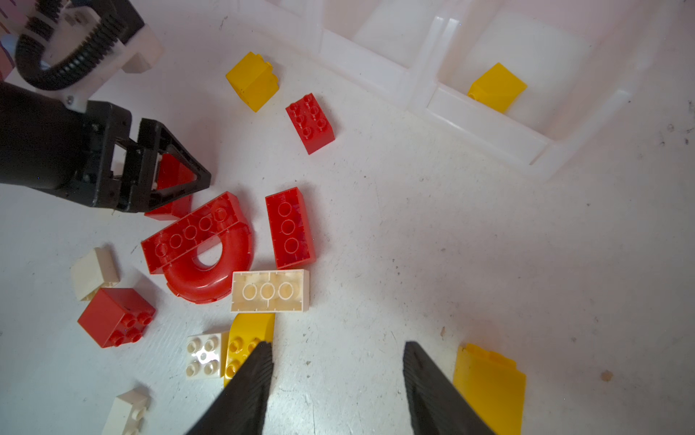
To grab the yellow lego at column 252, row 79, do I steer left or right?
left
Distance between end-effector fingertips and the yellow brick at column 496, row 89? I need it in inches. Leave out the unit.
9.1
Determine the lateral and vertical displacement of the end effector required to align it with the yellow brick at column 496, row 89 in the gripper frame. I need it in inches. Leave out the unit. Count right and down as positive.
(5.3, -3.4)
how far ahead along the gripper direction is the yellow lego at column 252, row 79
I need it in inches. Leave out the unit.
9.0
